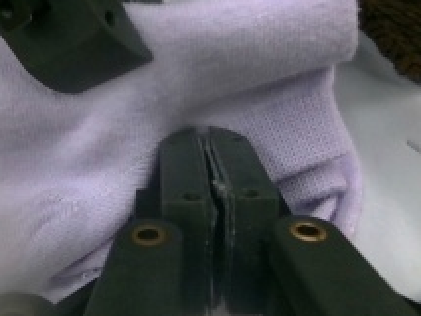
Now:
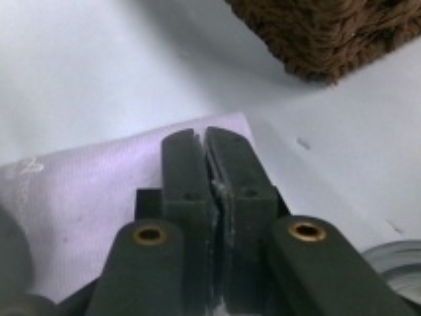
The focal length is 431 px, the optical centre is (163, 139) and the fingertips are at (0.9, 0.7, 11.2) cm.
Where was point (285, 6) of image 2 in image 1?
out of view
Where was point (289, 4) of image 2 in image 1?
out of view
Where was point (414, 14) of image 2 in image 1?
out of view
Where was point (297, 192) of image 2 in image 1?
[407, 197]
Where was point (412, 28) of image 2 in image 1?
out of view
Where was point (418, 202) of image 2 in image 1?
out of view
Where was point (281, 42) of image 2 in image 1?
[397, 37]
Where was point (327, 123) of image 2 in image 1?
out of view
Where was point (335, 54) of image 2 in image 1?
out of view
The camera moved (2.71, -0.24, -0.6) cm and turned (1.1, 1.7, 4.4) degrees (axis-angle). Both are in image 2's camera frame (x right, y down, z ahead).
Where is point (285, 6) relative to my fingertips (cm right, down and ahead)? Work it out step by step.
Same point in image 1: out of view, so can't triangulate
Depth: about 13.5 cm
Right of the camera = (x - centre x) * depth / focal length = (285 - 163) * 13.5 / 431 = 3.8 cm
Down from the camera = (y - centre y) * depth / focal length = (6 - 139) * 13.5 / 431 = -4.2 cm
Offset = (right, down, depth) - fingertips = (3.8, -4.2, 13.5) - (0.9, 0.7, 11.2) = (2.9, -4.9, 2.3) cm
Between the fingers? no
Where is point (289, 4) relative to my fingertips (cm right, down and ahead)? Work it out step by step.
Same point in image 1: out of view, so can't triangulate
Depth: about 13.2 cm
Right of the camera = (x - centre x) * depth / focal length = (289 - 163) * 13.2 / 431 = 3.9 cm
Down from the camera = (y - centre y) * depth / focal length = (4 - 139) * 13.2 / 431 = -4.1 cm
Offset = (right, down, depth) - fingertips = (3.9, -4.1, 13.2) - (0.9, 0.7, 11.2) = (3.0, -4.8, 2.0) cm
Between the fingers? no
